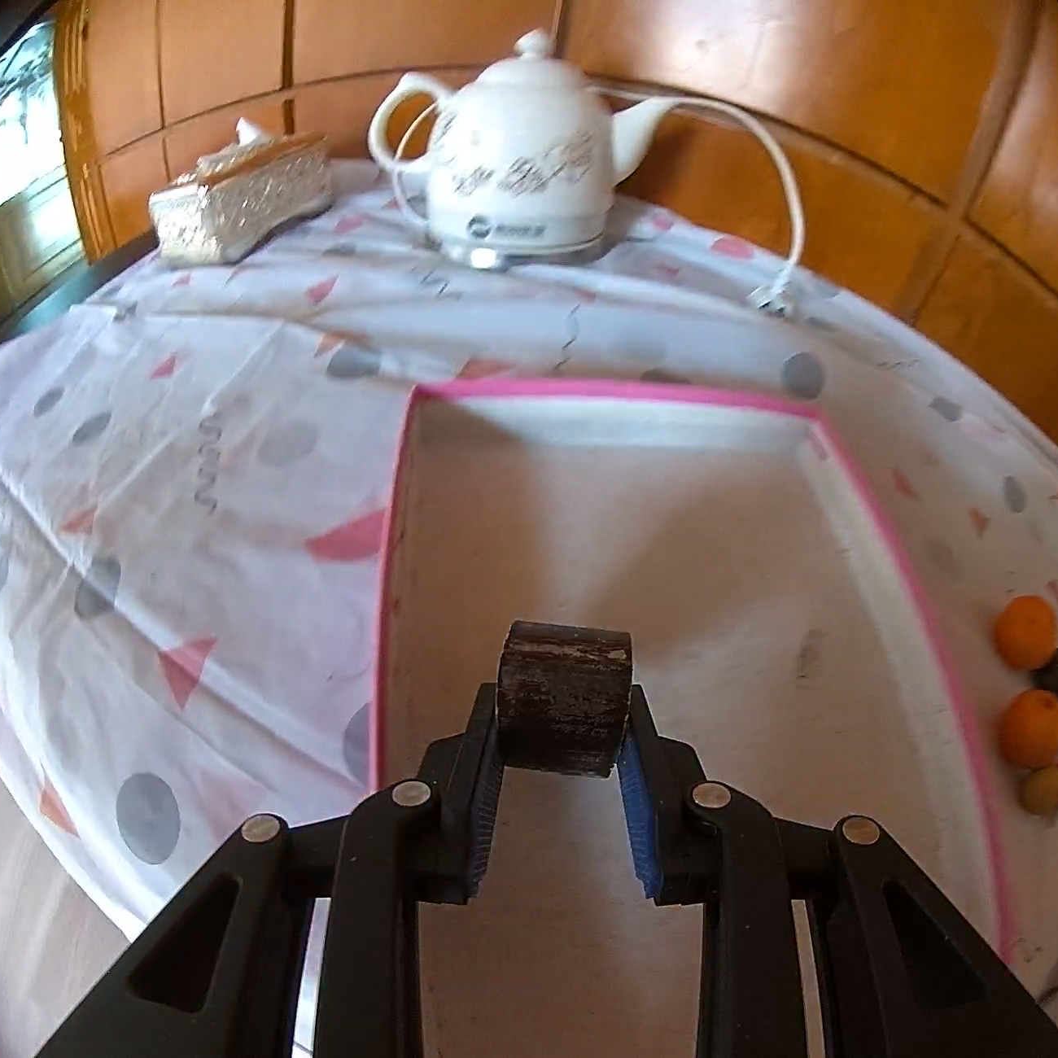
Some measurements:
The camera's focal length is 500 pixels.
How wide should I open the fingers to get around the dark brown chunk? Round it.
~3 centimeters.
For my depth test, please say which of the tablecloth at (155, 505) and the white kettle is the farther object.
The white kettle.
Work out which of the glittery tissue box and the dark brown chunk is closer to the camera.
The dark brown chunk.
